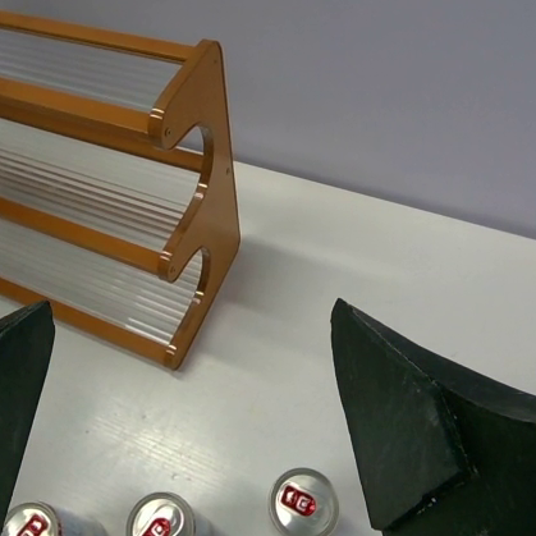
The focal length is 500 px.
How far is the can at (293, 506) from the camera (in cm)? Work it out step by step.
True size ≈ 5.0 cm
Endpoints: (269, 506), (338, 506)
Apparent size = 338 - 269 = 69 px
Depth = focal length · true size / apparent size = 500 · 5.0 / 69 = 36.2 cm
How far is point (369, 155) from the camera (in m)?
0.628
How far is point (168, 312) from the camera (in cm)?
60.9
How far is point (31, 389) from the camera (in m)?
0.132
